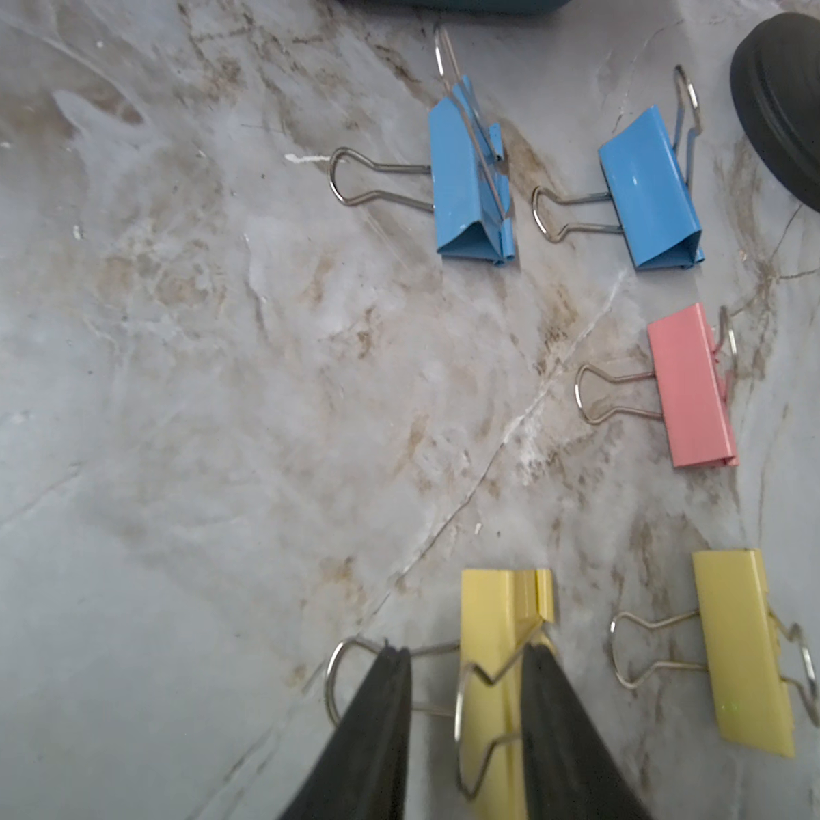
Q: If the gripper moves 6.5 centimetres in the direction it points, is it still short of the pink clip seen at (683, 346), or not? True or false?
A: true
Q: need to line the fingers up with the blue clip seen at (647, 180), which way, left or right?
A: right
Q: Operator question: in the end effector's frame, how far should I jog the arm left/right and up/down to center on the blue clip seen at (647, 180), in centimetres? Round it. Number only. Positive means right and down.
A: [7, -8]
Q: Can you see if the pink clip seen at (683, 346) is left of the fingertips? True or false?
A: false
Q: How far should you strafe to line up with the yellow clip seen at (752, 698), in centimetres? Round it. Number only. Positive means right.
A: 8
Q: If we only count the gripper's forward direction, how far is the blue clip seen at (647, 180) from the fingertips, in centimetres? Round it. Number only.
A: 13
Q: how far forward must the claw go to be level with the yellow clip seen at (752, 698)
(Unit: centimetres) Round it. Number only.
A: 2
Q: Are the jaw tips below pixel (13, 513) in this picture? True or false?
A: true
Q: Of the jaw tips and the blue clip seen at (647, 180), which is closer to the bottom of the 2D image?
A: the jaw tips
